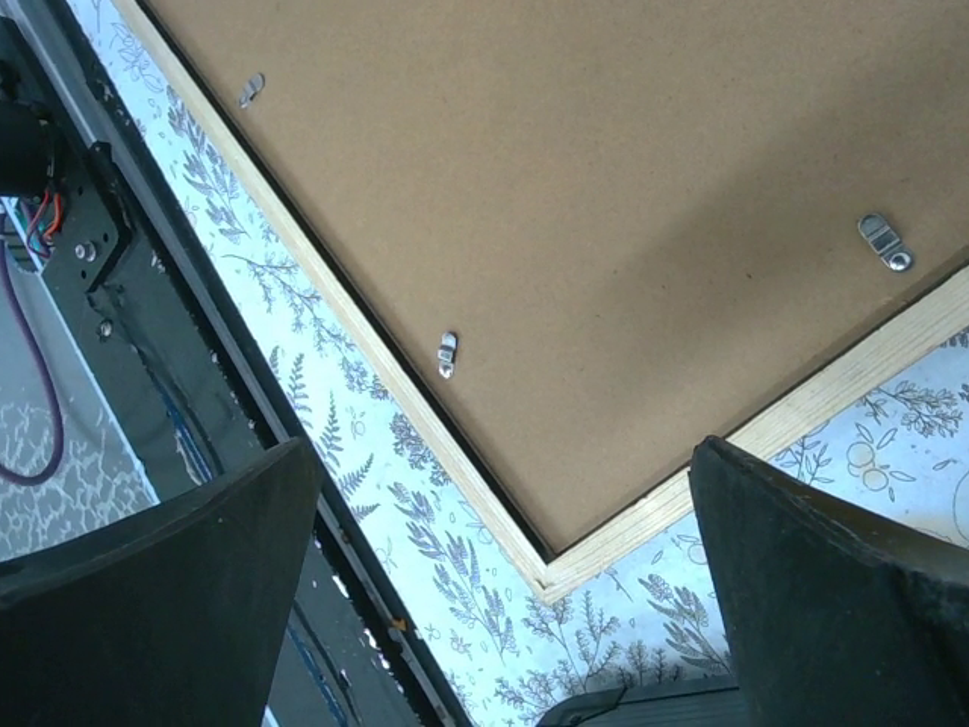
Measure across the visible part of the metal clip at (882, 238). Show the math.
Actual span ≈ 2.2 cm
Edges: (865, 217), (907, 269)
Span in the image = √((907 − 865)² + (269 − 217)²) = 67 px
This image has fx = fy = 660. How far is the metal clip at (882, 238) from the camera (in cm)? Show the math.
Distance from the camera = focal length × actual span / span in the image = 660 × 2.2 / 67 = 21.7 cm
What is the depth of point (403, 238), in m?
0.323
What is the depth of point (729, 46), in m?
0.240
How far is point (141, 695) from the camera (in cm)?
7.9
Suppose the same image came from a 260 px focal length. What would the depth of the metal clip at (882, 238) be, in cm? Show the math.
Distance from the camera = focal length × actual span / span in the image = 260 × 2.2 / 67 = 8.5 cm
